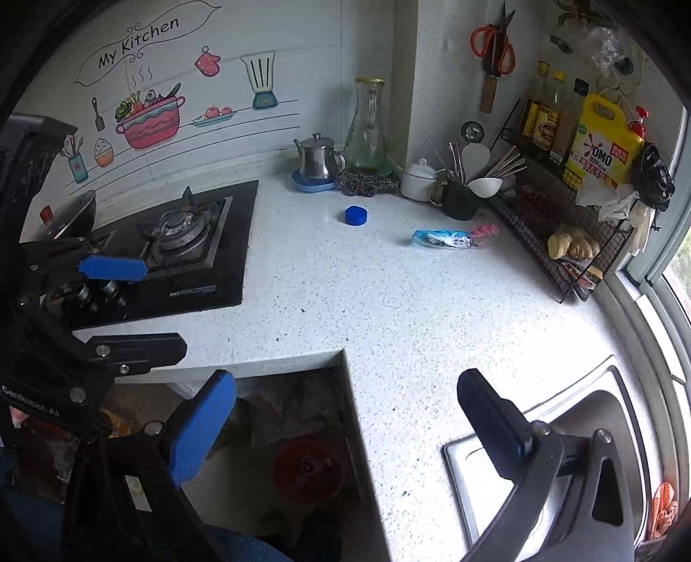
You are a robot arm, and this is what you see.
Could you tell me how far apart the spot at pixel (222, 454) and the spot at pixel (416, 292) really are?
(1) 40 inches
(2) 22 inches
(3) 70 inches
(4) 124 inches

(1)

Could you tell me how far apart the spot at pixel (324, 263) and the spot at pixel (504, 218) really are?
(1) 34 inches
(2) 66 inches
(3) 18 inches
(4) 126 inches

(3)

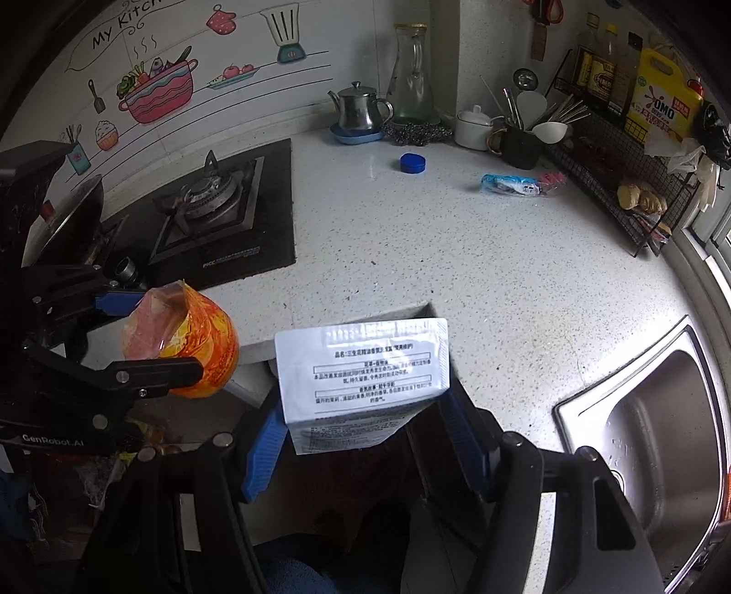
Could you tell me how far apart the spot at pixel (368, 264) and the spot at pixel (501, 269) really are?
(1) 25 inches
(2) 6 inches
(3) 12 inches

(2)

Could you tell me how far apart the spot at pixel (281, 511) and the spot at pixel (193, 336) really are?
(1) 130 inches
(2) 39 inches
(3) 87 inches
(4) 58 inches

(2)

